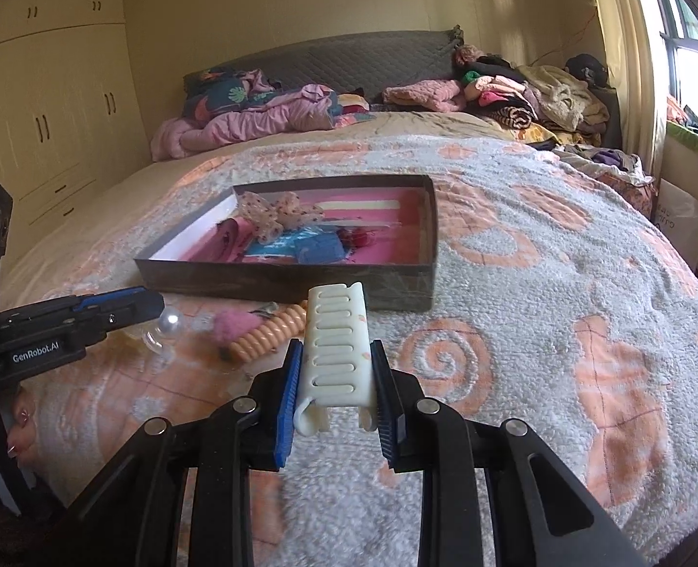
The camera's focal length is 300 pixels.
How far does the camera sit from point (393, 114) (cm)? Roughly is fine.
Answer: approx. 137 centimeters
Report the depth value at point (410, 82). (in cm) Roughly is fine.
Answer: approx. 161 centimeters
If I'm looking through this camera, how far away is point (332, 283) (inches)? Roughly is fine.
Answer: approx. 8 inches
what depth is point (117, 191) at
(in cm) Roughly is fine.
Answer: approx. 98 centimeters
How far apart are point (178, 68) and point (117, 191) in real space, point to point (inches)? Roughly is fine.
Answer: approx. 69 inches
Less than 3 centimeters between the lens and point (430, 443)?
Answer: no
